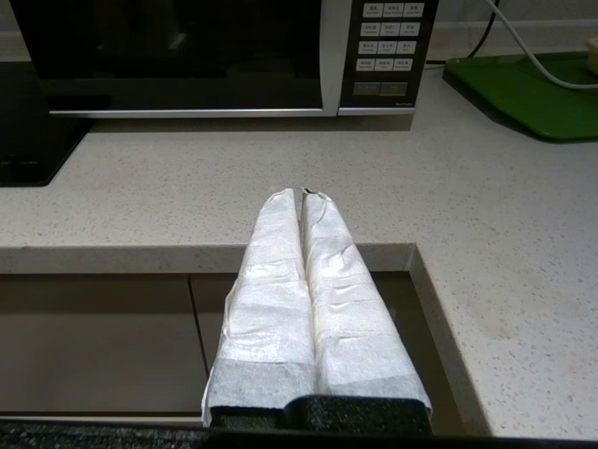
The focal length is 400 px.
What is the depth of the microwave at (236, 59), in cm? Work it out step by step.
Physical size ≈ 48.1 cm
Edge pixels: (31, 59), (425, 59)
Size in pixels = 425 − 31 = 394 px
Depth = focal length × physical size / size in pixels = 400 × 48.1 / 394 = 48.8 cm
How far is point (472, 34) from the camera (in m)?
0.800
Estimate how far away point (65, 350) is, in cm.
53.4
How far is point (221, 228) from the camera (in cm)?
40.2
